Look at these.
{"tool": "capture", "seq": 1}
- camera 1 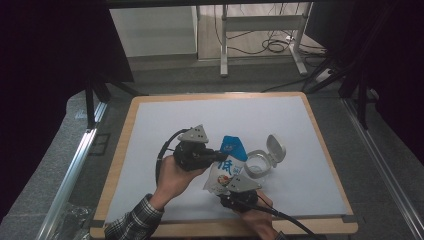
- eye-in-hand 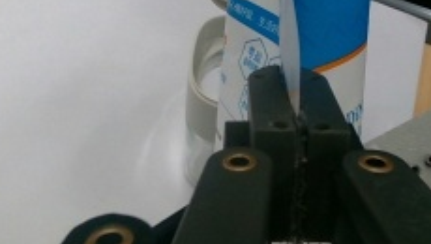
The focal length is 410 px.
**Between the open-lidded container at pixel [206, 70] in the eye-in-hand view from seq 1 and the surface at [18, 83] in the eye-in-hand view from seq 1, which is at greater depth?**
That's the surface at [18, 83] in the eye-in-hand view from seq 1.

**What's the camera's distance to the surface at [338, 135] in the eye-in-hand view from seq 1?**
I'd estimate 8.4 cm.

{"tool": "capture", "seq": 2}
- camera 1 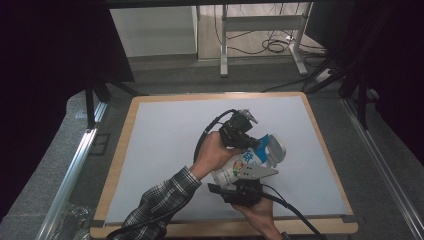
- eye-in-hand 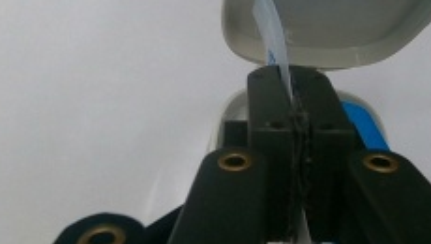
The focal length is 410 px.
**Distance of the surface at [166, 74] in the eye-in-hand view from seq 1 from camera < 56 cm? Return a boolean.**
true

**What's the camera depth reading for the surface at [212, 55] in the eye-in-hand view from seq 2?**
The camera is 28.9 cm from the surface at [212, 55] in the eye-in-hand view from seq 2.

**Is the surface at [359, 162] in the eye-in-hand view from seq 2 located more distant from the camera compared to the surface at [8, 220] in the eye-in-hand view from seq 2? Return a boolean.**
false

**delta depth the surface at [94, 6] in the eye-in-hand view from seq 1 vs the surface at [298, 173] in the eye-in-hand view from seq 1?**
The gap is 31.6 cm.

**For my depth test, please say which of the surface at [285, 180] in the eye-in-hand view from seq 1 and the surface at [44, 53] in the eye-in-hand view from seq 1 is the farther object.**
The surface at [44, 53] in the eye-in-hand view from seq 1 is deeper.

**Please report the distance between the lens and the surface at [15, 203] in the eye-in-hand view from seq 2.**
Estimated at 24.6 cm.

